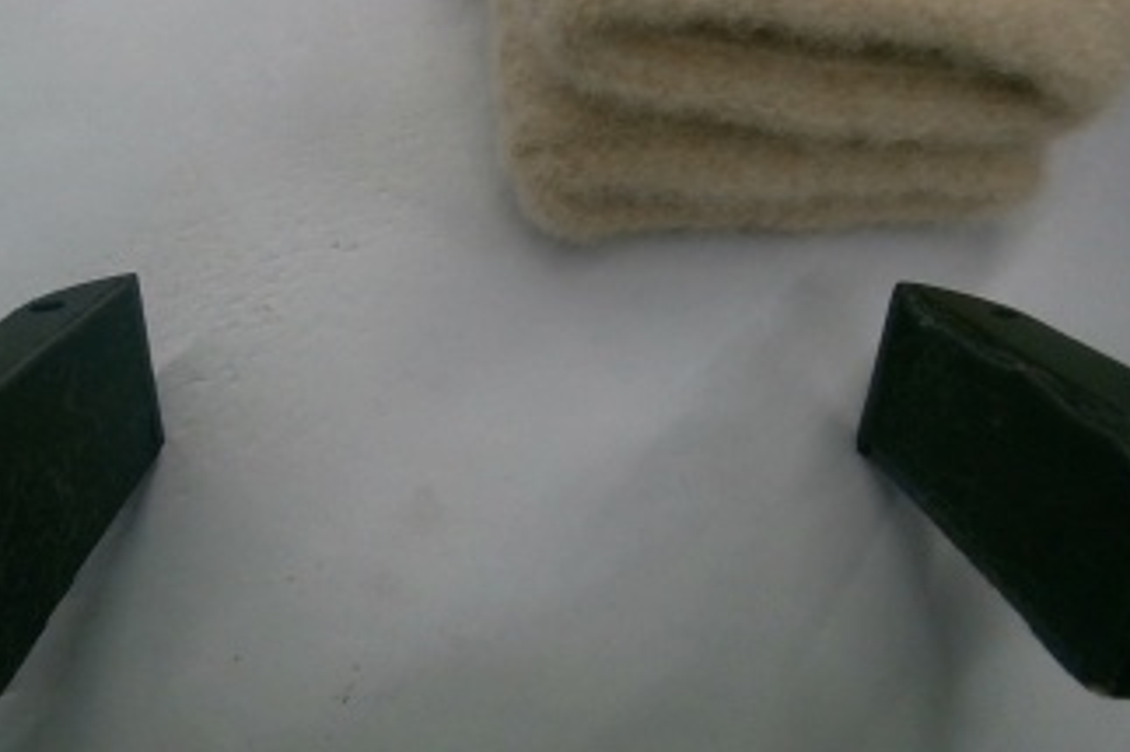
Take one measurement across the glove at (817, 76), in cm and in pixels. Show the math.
Real size ~ 7.3 cm
Endpoints: (498, 76), (1128, 76)
Size in the image = 1128 - 498 = 630 px
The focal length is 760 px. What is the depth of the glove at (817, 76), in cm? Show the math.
Distance from the camera = focal length * real size / size in the image = 760 * 7.3 / 630 = 8.8 cm
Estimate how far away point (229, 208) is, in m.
0.112
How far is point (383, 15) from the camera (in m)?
0.128
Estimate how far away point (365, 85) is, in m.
0.122
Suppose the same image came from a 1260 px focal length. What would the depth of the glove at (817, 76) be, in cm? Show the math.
Distance from the camera = focal length * real size / size in the image = 1260 * 7.3 / 630 = 14.6 cm
